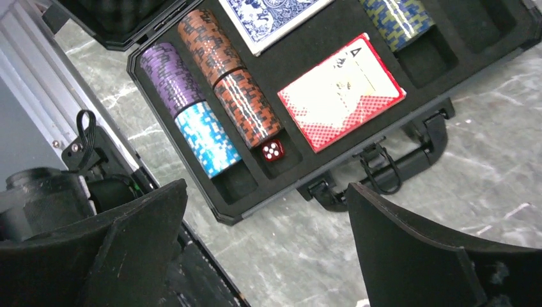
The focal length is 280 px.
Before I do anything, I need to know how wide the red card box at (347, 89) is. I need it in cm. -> roughly 8.9 cm
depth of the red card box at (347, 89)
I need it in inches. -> roughly 9.5 in
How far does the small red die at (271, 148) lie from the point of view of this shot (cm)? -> roughly 27.1 cm
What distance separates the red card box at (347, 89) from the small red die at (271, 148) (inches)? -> roughly 3.5 in
